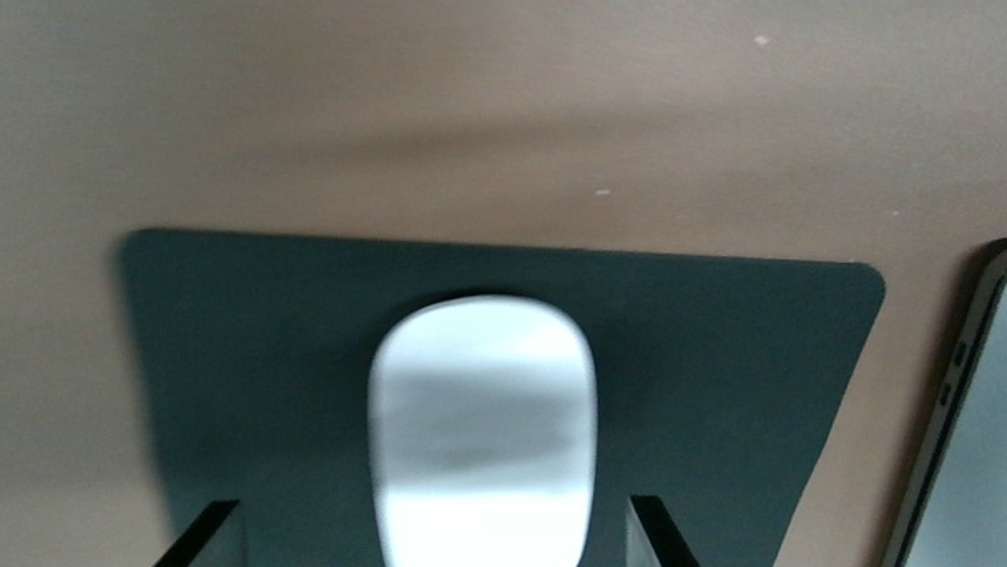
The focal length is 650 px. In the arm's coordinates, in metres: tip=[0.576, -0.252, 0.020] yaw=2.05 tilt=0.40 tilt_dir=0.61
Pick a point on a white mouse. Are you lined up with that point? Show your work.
White mouse: at (479, 443)
Going straight down, the gripper lands at: (439, 466)
Error right in the picture ≈ 0.010 m
Error up in the picture ≈ 0.007 m
Picture right, in the arm's axes = (cos(yaw), sin(yaw)) = (cos(2.05), sin(2.05)) = (-0.461, 0.887)
Picture up, in the arm's axes = (-sin(yaw), cos(yaw)) = (-0.887, -0.461)
Move = error right · picture right + error up · picture up = 0.010 · (-0.461, 0.887) + 0.007 · (-0.887, -0.461) = (-0.011, 0.006) m
Target = tip + move = (0.576, -0.252) + (-0.011, 0.006) = (0.565, -0.246) m
Length of the move = √((-0.011)² + 0.006²) = 0.013 m
Lined up (within 0.02 m)? 0.013 < 0.02, so yes
